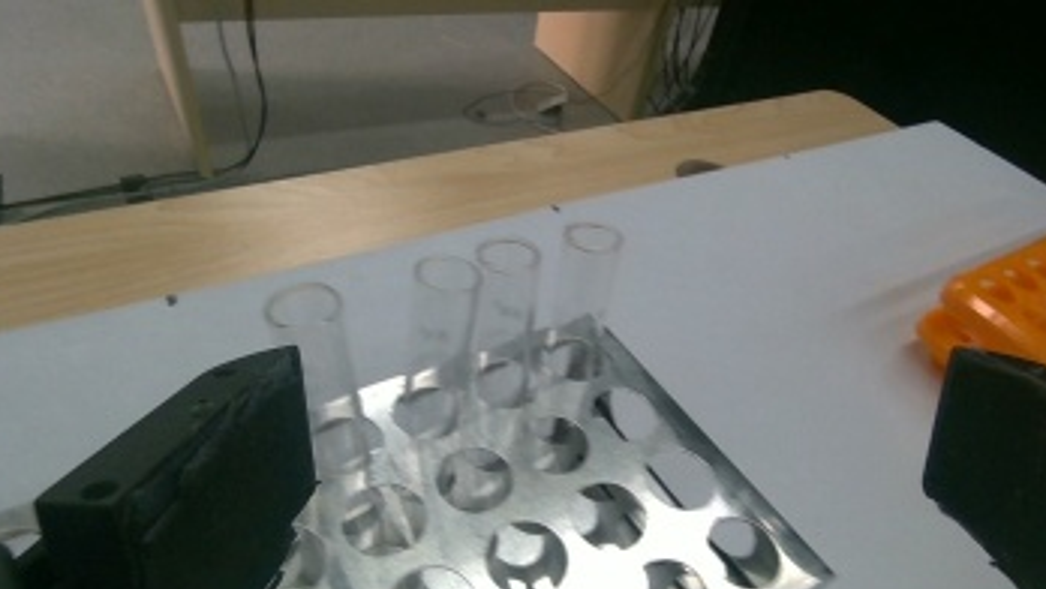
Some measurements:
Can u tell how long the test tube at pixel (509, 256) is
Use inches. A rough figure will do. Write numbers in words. Two inches.
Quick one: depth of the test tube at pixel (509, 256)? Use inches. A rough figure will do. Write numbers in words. Six inches.
